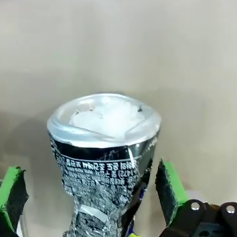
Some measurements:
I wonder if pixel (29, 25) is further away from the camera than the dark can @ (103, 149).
yes

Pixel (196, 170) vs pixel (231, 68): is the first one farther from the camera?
yes

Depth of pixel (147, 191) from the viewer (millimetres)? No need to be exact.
180 millimeters

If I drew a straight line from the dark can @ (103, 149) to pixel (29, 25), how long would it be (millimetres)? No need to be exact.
88 millimeters

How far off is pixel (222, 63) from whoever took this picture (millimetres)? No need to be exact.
143 millimeters

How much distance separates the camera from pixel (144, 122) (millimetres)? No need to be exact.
115 millimeters

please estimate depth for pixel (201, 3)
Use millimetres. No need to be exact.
129 millimeters

